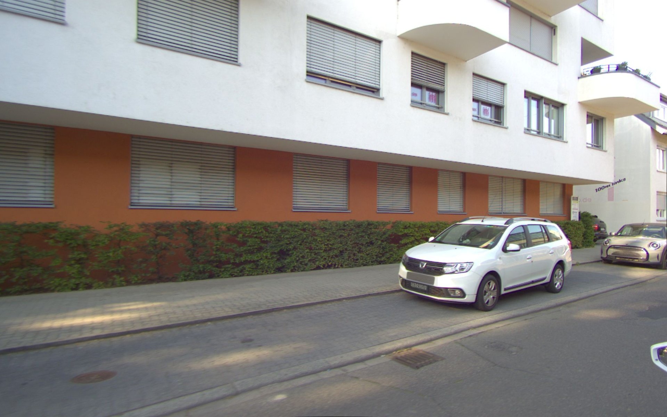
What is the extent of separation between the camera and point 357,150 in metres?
9.40

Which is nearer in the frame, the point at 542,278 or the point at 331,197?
the point at 542,278

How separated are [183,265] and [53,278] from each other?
2.31 m

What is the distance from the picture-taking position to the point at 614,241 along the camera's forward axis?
11.6 metres

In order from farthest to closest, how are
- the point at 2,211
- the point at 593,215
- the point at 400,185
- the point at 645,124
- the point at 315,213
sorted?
the point at 593,215 > the point at 645,124 > the point at 400,185 > the point at 315,213 > the point at 2,211

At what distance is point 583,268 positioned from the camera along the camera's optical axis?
1034 cm

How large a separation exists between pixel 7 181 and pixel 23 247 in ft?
4.76

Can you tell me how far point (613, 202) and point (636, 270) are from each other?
13.1 meters

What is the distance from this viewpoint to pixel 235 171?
8785mm

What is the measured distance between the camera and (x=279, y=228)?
342 inches

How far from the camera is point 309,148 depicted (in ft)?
30.1

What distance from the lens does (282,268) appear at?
8798mm

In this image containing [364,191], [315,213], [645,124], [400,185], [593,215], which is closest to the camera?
[315,213]

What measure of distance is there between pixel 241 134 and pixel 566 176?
1460 cm

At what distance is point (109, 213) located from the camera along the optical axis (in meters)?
7.38

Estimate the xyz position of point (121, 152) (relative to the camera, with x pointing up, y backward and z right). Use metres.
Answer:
(1.24, -7.49, -4.70)

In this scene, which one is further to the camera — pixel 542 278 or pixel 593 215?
pixel 593 215

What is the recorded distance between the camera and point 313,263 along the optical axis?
30.4 ft

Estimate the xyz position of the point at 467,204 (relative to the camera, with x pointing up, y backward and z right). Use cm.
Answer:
(24, -1352, 520)

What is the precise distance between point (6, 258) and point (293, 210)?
5893mm

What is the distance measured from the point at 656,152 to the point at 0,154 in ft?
96.3

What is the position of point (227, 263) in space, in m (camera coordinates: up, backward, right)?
(-1.22, -8.23, -2.62)
